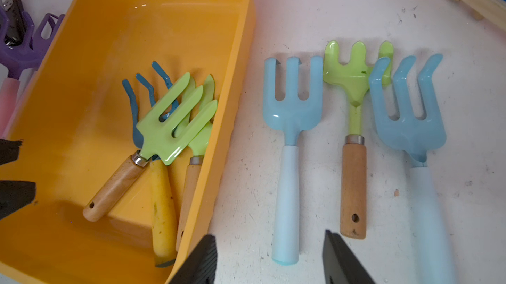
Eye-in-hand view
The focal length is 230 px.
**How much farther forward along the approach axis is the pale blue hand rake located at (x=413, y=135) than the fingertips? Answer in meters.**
0.13 m

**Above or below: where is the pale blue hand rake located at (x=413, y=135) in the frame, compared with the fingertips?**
above

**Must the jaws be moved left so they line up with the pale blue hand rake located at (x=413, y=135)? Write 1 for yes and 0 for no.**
0

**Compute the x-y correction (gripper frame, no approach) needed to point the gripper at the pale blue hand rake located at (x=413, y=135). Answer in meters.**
right 0.14 m; down 0.03 m

